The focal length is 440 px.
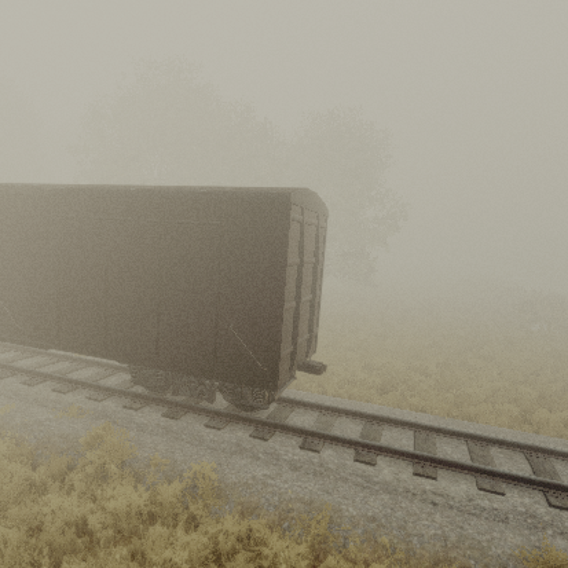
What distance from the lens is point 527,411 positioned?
12592 millimetres

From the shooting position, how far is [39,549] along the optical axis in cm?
540

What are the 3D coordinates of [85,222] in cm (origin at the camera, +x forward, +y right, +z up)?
(926, -431, 134)

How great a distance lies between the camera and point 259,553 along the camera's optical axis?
6416 millimetres

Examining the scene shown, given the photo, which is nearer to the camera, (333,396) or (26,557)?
(26,557)

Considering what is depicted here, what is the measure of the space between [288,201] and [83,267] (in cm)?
484

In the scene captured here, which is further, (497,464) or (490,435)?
(490,435)

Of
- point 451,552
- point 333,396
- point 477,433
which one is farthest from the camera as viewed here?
point 333,396

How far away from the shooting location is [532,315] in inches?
1220

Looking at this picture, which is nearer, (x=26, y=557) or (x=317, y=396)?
(x=26, y=557)

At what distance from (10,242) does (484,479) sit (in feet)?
36.2

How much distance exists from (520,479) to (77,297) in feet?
30.6

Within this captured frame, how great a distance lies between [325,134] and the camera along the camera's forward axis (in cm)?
3062

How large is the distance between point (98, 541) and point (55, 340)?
16.7 feet

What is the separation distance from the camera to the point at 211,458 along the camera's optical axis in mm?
8047

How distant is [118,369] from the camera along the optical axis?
1198 cm

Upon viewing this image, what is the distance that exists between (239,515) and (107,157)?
30331 mm

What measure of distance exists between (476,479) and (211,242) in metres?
6.39

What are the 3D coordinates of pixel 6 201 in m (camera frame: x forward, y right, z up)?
(9.83, -6.51, 1.93)

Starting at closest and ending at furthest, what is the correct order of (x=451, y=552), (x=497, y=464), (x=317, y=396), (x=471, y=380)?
(x=451, y=552)
(x=497, y=464)
(x=317, y=396)
(x=471, y=380)
